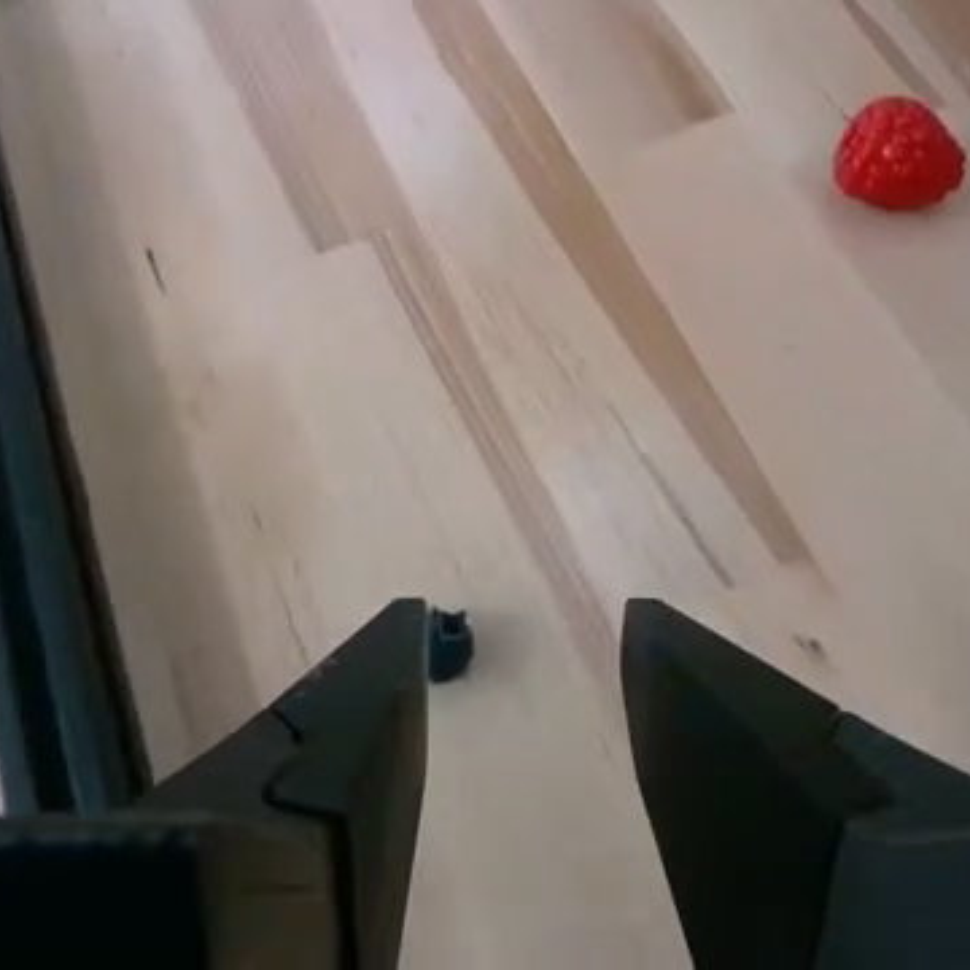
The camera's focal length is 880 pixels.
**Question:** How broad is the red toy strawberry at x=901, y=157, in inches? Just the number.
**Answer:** 1.1

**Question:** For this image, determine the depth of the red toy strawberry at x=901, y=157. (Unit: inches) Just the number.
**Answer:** 7.7

